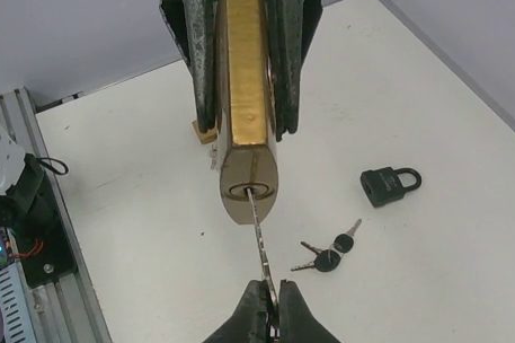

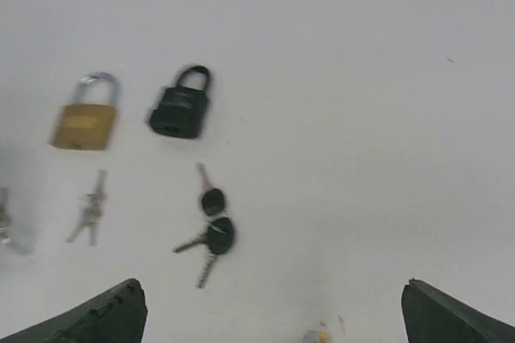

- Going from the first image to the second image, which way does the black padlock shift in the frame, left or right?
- Left.
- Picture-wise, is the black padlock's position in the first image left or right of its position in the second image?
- Right.
